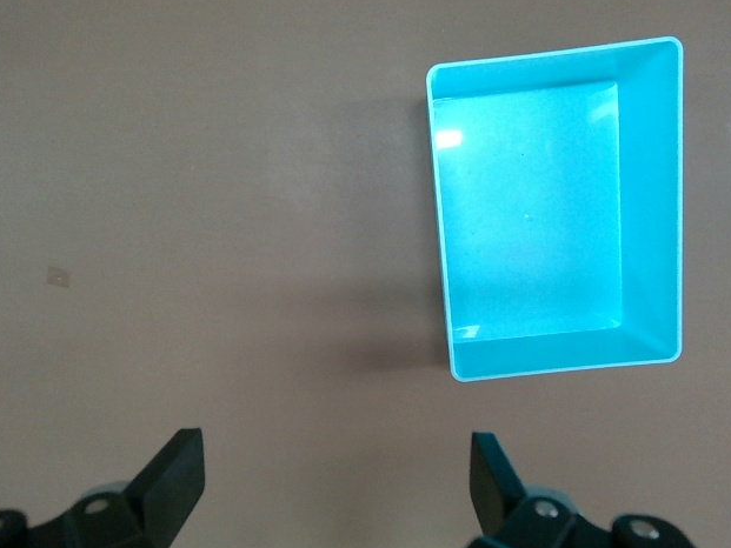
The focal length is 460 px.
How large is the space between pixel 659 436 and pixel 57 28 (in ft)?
2.949

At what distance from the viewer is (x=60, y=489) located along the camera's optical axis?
62.7cm

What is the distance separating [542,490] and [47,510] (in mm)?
681

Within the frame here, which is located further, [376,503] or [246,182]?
[376,503]

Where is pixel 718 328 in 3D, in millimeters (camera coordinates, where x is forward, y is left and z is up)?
(558, -442, -69)

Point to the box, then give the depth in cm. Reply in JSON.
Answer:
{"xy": [546, 59], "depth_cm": 44.1}

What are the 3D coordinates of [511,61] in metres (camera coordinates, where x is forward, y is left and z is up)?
(0.438, -0.141, 0.206)

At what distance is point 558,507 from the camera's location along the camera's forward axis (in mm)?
103

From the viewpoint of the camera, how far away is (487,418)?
0.587 m

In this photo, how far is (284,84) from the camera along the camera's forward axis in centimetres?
53.6

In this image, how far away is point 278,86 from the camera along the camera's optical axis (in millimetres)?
536

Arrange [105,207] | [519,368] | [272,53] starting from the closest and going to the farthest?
[519,368]
[272,53]
[105,207]

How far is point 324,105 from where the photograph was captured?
21.17 inches

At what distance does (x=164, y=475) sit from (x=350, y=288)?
1.477 ft

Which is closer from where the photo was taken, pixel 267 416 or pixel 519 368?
pixel 519 368

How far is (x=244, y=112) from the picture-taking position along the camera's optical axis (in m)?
0.542

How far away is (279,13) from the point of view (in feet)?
1.720

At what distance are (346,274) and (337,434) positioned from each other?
21.4 centimetres
